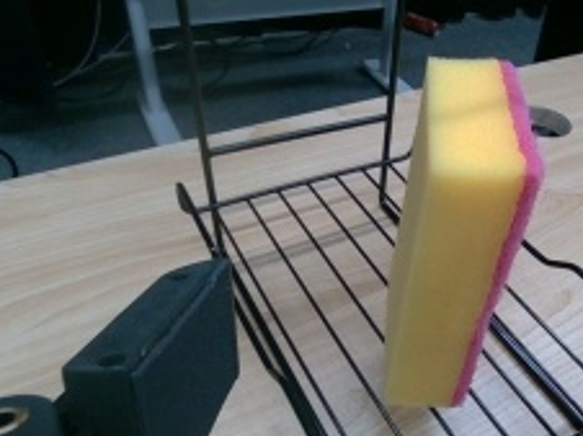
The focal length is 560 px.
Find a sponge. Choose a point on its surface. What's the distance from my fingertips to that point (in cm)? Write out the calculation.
Where the fingertips would meet: at (430, 295), depth ~ 11.2 cm
Sponge: at (475, 163), depth ~ 14.2 cm
Ahead = object depth - fingertip depth = 14.2 - 11.2 = 3.0 cm
Right of the fingertips ~ 1.4 cm
Down from the fingertips ~ -3.2 cm
Total distance = sqrt(ahead**2 + right**2 + down**2) = sqrt(3.0**2 + 1.4**2 + (-3.2)**2) = 4.6 cm
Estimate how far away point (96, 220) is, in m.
0.32
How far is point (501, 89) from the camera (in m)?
0.17
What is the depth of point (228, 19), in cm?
142.8
